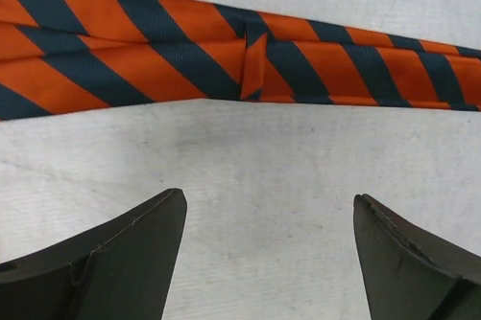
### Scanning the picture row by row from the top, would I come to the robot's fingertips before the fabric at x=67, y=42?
No

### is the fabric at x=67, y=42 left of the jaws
Yes

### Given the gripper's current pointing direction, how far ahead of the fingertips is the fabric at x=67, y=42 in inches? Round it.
4

